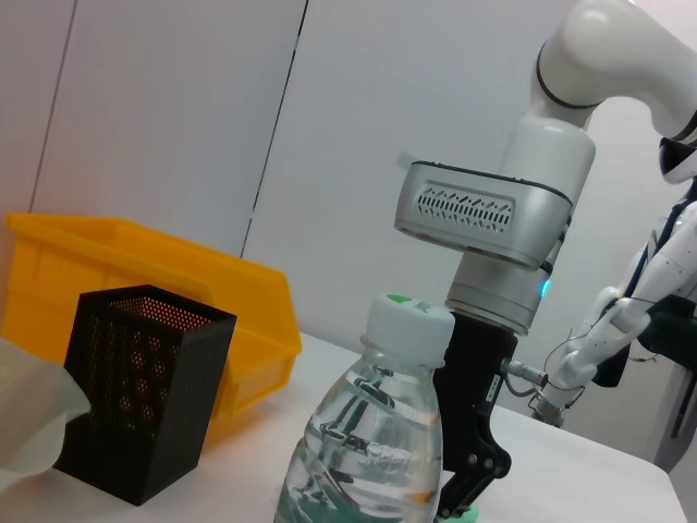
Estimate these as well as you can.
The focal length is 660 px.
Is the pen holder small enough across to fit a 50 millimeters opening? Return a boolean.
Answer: false
